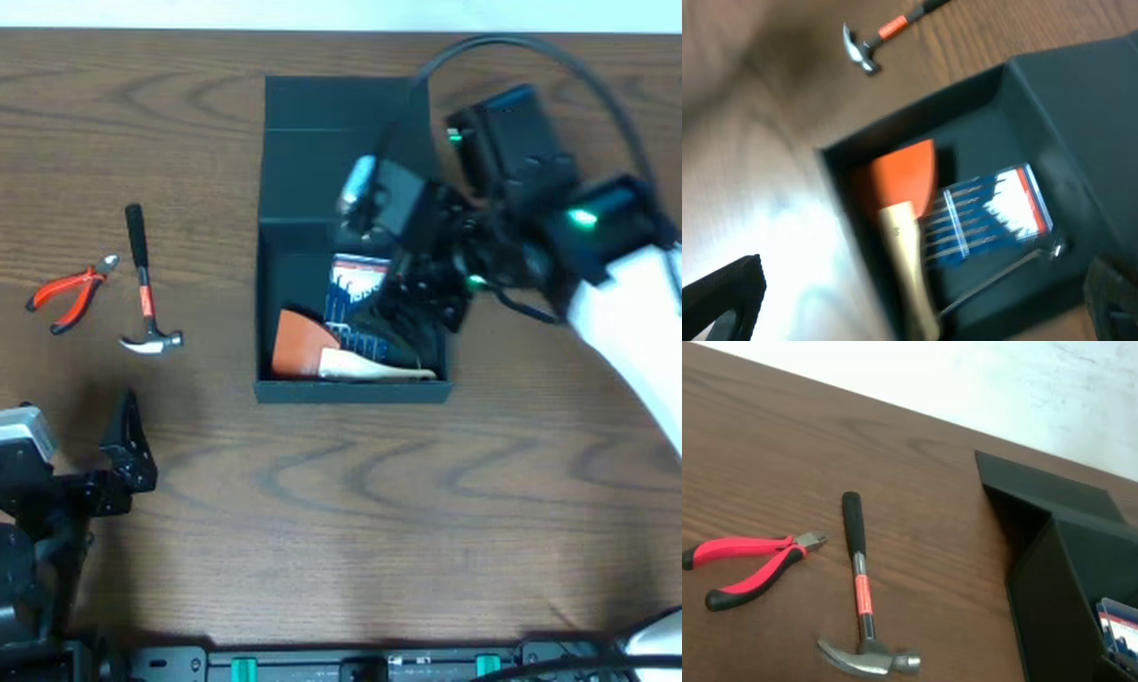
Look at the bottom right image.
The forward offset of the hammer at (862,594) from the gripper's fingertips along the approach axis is 7.0 inches.
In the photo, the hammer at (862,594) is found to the left of the gripper.
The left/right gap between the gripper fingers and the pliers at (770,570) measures 3.1 inches left.
